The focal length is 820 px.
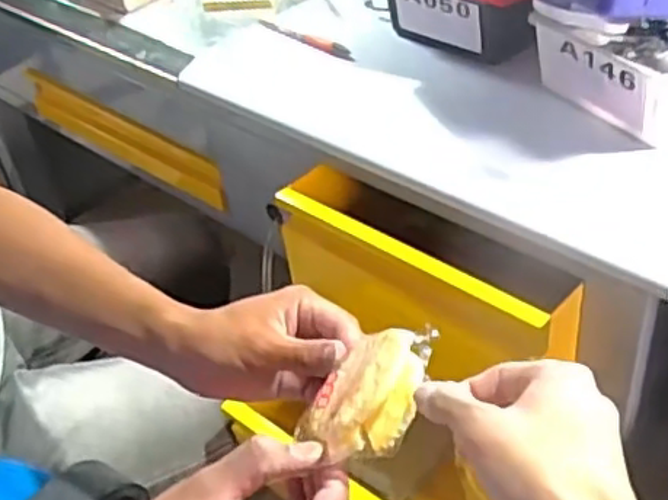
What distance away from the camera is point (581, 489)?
12.92 inches

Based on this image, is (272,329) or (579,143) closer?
(272,329)

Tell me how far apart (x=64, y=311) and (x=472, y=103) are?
0.357 m

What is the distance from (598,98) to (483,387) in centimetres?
29.6

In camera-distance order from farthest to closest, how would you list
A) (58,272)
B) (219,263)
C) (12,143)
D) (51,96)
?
(12,143)
(51,96)
(219,263)
(58,272)

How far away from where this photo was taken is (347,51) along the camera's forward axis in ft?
2.515

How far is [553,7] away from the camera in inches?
24.17

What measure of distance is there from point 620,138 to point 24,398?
0.577 meters

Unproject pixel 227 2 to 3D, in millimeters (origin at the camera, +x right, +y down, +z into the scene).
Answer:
(-115, -269, 897)

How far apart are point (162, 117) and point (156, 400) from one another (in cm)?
75.9

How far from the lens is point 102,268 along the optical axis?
580 mm

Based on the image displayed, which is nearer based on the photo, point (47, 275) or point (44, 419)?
point (47, 275)

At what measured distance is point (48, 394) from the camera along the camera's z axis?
790mm

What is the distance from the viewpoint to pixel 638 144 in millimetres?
591

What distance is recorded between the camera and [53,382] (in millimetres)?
803

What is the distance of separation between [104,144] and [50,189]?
0.383m

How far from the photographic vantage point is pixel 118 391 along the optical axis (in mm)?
796

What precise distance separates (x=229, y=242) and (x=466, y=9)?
48.3cm

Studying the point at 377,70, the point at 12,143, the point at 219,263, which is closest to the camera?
the point at 377,70

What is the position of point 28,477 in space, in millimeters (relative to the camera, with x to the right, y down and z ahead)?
(-244, 182, 668)

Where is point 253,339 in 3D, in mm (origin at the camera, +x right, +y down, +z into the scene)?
(-50, 56, 519)

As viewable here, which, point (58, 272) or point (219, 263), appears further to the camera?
point (219, 263)

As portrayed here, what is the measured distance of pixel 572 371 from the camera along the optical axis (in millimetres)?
388
